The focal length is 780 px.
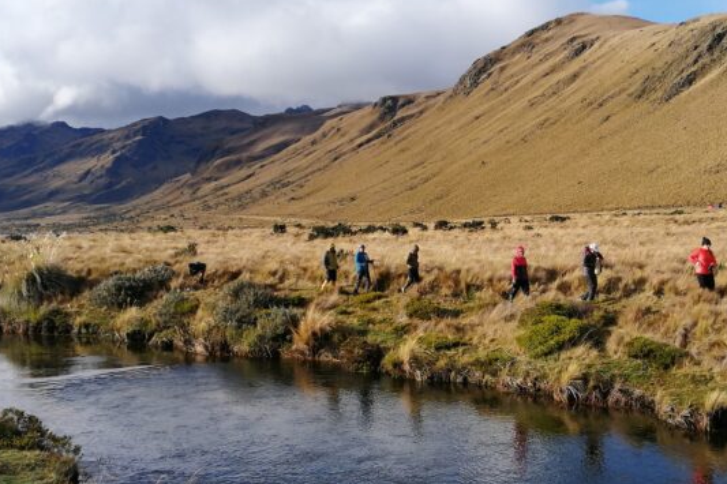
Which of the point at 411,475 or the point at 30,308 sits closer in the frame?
the point at 411,475

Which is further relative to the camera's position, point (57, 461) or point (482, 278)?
point (482, 278)

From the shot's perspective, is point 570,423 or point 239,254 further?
point 239,254

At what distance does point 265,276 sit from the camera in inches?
1296

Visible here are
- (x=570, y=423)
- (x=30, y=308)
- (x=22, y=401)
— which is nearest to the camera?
(x=570, y=423)

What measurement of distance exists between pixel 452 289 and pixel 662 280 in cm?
751

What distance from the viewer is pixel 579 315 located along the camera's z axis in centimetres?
2153

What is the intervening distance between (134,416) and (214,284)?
49.4ft

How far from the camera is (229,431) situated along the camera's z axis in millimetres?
16510

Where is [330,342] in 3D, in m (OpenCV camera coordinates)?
(-0.98, 3.10, 24.05)

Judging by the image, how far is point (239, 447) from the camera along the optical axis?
1536 cm

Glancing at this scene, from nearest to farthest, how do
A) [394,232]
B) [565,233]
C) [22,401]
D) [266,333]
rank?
[22,401], [266,333], [565,233], [394,232]

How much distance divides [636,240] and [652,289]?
1797cm

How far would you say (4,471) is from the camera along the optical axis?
40.5ft

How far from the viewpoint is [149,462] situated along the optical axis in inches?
573

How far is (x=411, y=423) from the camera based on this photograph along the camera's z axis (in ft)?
55.0

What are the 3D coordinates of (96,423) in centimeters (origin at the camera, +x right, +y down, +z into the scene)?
(-572, 395, 1755)

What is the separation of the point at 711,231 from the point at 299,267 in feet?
85.8

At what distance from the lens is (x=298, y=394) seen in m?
19.8

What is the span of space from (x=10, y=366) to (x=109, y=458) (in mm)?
11540

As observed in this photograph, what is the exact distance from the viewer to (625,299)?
22.8 metres

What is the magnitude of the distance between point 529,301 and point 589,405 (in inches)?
254

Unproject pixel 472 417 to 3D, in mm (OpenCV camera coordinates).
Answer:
(2413, 3913, 16977)
